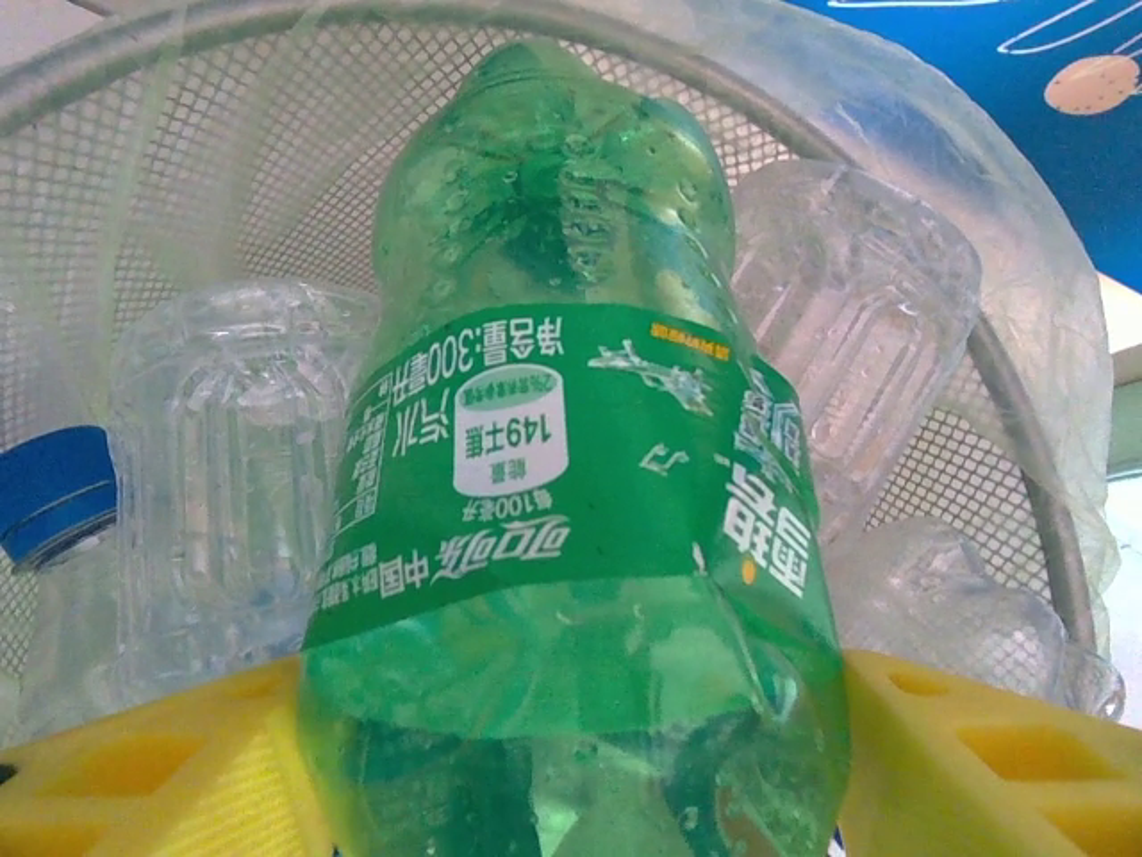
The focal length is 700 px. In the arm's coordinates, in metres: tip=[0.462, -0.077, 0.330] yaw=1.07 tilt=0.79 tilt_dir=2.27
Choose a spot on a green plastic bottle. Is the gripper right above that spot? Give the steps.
Green plastic bottle: at (571, 465)
Where the gripper would land: (583, 688)
Error right in the picture ≈ -0.012 m
Error up in the picture ≈ 0.024 m
Picture right, in the arm's axes = (cos(yaw), sin(yaw)) = (cos(1.07), sin(1.07)) = (0.480, 0.877)
Picture up, in the arm's axes = (-sin(yaw), cos(yaw)) = (-0.877, 0.480)
Move = error right × picture right + error up × picture up = -0.012 × (0.480, 0.877) + 0.024 × (-0.877, 0.480) = (-0.027, 0.001) m
New position = tip + move = (0.462, -0.077) + (-0.027, 0.001) = (0.435, -0.076) m
Distance to move = √((-0.027)² + 0.001²) = 0.027 m
Lined up (within 0.02 m)? 0.027 ≥ 0.02, so no
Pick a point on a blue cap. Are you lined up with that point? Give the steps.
Blue cap: at (54, 491)
Where the gripper would land: (583, 688)
Error right in the picture ≈ -0.090 m
Error up in the picture ≈ 0.035 m
Picture right, in the arm's axes = (cos(yaw), sin(yaw)) = (cos(1.07), sin(1.07)) = (0.480, 0.877)
Picture up, in the arm's axes = (-sin(yaw), cos(yaw)) = (-0.877, 0.480)
Move = error right × picture right + error up × picture up = -0.090 × (0.480, 0.877) + 0.035 × (-0.877, 0.480) = (-0.074, -0.062) m
New position = tip + move = (0.462, -0.077) + (-0.074, -0.062) = (0.388, -0.139) m
Distance to move = √((-0.074)² + (-0.062)²) = 0.097 m
Lined up (within 0.02 m)? 0.097 ≥ 0.02, so no
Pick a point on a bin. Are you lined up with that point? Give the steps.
Bin: at (234, 161)
Where the gripper would land: (583, 688)
Error right in the picture ≈ -0.060 m
Error up in the picture ≈ 0.106 m
Picture right, in the arm's axes = (cos(yaw), sin(yaw)) = (cos(1.07), sin(1.07)) = (0.480, 0.877)
Picture up, in the arm's axes = (-sin(yaw), cos(yaw)) = (-0.877, 0.480)
Move = error right × picture right + error up × picture up = -0.060 × (0.480, 0.877) + 0.106 × (-0.877, 0.480) = (-0.122, -0.002) m
New position = tip + move = (0.462, -0.077) + (-0.122, -0.002) = (0.340, -0.079) m
Distance to move = √((-0.122)² + (-0.002)²) = 0.122 m
Lined up (within 0.02 m)? 0.122 ≥ 0.02, so no
